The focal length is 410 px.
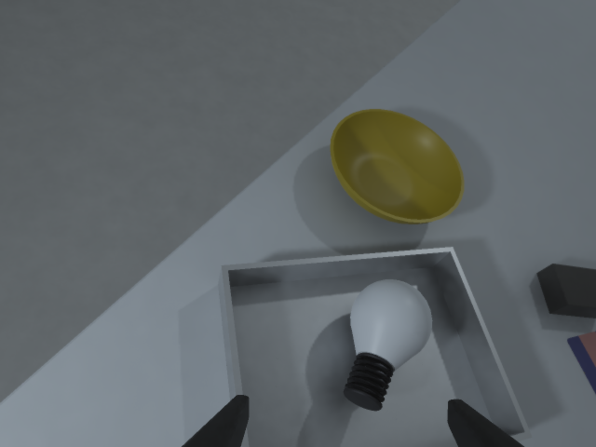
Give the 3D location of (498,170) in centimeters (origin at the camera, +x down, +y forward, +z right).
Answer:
(-5.8, 43.9, 22.1)

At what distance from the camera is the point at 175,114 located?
118.2 cm

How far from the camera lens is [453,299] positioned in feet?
1.056

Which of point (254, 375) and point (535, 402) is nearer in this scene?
point (254, 375)

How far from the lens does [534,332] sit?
33.9cm

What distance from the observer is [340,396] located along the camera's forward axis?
0.274 m

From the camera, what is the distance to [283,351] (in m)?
0.281

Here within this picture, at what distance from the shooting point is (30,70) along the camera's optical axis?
3.756 ft

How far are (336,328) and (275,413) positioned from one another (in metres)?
0.072

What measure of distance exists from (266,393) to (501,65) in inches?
21.17

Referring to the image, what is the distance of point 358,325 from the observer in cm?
26.7

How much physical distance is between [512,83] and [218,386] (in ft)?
1.740

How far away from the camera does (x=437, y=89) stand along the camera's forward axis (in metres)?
0.491

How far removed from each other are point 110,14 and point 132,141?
53.4cm

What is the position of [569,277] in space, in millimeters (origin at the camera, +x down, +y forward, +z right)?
(48, 350, 241)
